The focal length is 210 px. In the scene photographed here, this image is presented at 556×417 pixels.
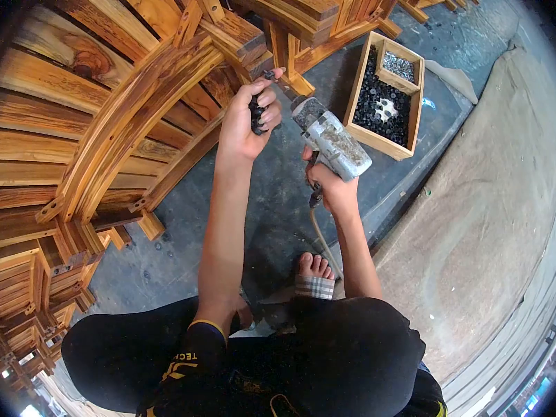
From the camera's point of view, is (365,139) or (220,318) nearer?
(220,318)

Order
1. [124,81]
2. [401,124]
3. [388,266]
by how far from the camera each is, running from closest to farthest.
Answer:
1. [124,81]
2. [401,124]
3. [388,266]

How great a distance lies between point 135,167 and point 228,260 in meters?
0.34

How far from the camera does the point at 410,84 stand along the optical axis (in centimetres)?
44.7

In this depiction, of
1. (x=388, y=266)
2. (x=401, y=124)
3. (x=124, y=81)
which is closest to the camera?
(x=124, y=81)

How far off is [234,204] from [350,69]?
0.56 metres

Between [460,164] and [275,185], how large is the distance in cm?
63.2

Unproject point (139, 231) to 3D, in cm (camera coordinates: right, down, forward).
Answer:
(-45.0, 7.2, 58.4)

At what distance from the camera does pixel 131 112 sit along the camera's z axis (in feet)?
0.75

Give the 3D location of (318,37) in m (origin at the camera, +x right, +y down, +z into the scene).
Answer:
(0.119, -0.500, 0.470)

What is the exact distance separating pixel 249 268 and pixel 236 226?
0.982 feet

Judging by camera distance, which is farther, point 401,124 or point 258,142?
point 401,124

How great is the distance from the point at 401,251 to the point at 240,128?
1.839 feet

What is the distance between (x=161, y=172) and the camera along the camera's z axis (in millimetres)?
516

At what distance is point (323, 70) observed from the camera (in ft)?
1.74

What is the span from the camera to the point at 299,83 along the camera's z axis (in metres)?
0.49

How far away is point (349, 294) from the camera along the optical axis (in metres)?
0.38

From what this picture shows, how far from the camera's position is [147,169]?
18.42 inches

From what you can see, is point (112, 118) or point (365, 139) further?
point (365, 139)

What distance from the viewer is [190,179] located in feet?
1.85

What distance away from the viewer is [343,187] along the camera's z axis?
28.8 cm

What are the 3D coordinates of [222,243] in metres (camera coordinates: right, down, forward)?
(-0.082, 0.053, 0.309)

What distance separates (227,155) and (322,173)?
13.4cm
